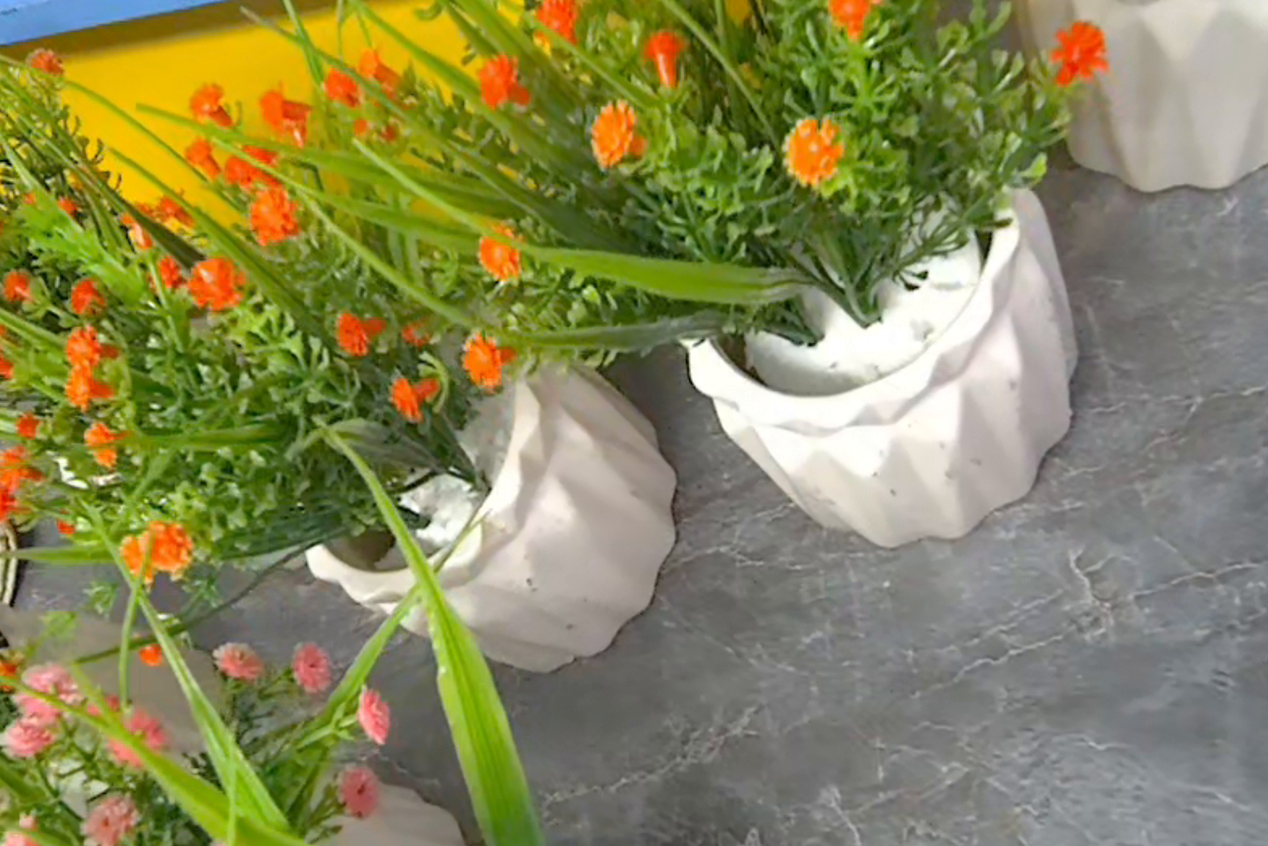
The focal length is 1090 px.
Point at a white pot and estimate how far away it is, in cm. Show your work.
Position in the image: (904, 453)
Edges: (765, 470), (1071, 322)
Size in the image = sqrt((1071 - 765)^2 + (470 - 322)^2) = 340 px
True size ≈ 7.8 cm
Distance = focal length * true size / size in the image = 1090 * 7.8 / 340 = 25.0 cm
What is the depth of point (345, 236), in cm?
19.4
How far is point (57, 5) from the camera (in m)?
0.31
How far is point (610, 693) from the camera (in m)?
0.33
